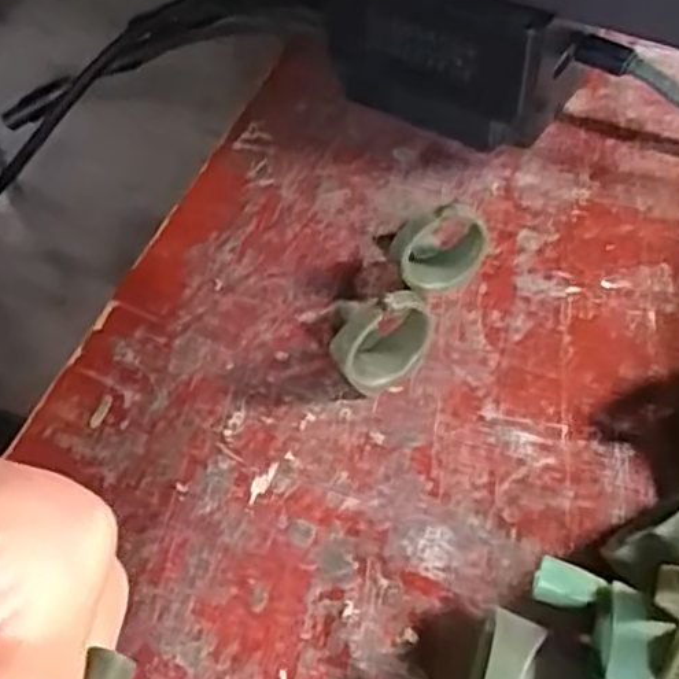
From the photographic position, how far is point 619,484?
19.1 cm

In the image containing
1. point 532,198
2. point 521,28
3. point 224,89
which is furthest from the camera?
point 224,89

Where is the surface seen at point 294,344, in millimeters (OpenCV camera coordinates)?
(-12, 1, 217)

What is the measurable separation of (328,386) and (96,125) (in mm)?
1325

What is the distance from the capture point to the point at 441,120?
27.0 centimetres

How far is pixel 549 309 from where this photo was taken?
0.22m

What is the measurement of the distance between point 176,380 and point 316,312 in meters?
0.04

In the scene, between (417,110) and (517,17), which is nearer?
(517,17)

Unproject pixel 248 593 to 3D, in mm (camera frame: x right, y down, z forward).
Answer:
(-19, 52, 177)

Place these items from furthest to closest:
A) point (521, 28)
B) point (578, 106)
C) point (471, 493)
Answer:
1. point (578, 106)
2. point (521, 28)
3. point (471, 493)

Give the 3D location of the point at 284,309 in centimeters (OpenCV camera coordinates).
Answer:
(-1.5, -0.9, 22.4)

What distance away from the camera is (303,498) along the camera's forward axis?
19.0cm

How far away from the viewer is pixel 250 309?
224 millimetres

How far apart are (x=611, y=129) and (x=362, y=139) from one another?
0.09 metres

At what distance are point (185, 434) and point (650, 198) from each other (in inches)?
6.18

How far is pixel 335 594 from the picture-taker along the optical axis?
17.7 cm

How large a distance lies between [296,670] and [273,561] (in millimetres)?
22

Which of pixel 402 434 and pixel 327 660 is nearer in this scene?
pixel 327 660

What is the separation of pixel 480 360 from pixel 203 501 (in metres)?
0.08

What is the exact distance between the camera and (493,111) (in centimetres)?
25.5

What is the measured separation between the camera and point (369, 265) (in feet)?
0.77

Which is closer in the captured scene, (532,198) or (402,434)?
(402,434)

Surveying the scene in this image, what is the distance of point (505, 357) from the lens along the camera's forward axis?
0.21 metres
